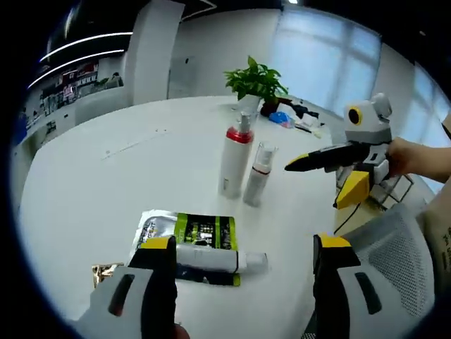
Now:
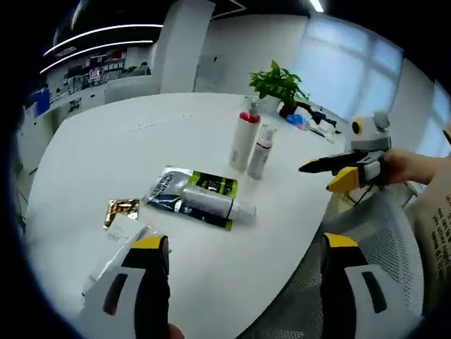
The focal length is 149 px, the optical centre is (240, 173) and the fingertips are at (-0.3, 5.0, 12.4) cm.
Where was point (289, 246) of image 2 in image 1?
[306, 284]
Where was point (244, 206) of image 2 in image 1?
[251, 255]
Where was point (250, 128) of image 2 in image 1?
[242, 149]
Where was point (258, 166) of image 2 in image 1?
[256, 193]
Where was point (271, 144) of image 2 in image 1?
[270, 168]
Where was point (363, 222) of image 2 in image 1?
[375, 240]
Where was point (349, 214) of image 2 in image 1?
[359, 233]
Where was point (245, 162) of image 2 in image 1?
[239, 187]
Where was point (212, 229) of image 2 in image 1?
[217, 290]
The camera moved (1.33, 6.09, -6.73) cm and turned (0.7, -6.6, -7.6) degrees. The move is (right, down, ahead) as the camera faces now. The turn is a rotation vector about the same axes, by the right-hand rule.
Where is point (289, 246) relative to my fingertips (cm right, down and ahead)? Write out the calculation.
Match in image 1: (306, 284)
Lens distortion: too large to triangulate
Depth ≈ 22.0 cm
Right of the camera ≈ 8.4 cm
Down from the camera ≈ 12.2 cm
Offset = (right, down, depth) − fingertips = (8.4, 12.2, 22.0) − (-0.3, 5.0, 12.4) = (8.7, 7.2, 9.6) cm
Between the fingers? no
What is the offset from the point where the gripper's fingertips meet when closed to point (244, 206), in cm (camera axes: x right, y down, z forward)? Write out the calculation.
Match in image 1: (251, 255)
Lens distortion: too large to triangulate
Depth ≈ 23.4 cm
Right of the camera = (x − centre x) × depth ÷ focal length = (244 − 240) × 23.4 ÷ 149 = 0.6 cm
Down from the camera = (y − centre y) × depth ÷ focal length = (206 − 173) × 23.4 ÷ 149 = 5.2 cm
Offset = (right, down, depth) − fingertips = (0.6, 5.2, 23.4) − (-0.3, 5.0, 12.4) = (0.9, 0.2, 11.0) cm
Between the fingers? no
